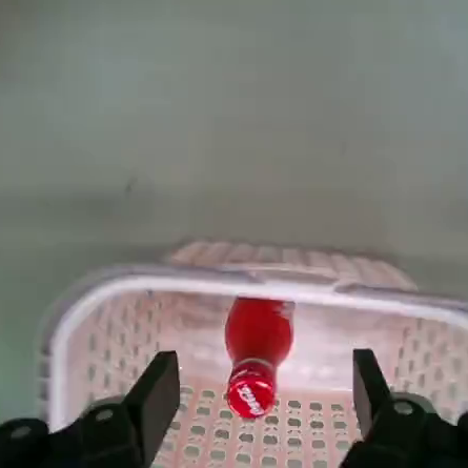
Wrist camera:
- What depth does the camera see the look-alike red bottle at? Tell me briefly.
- Maybe 298 mm.
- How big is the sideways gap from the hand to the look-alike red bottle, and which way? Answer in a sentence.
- It comes to 14 mm left.
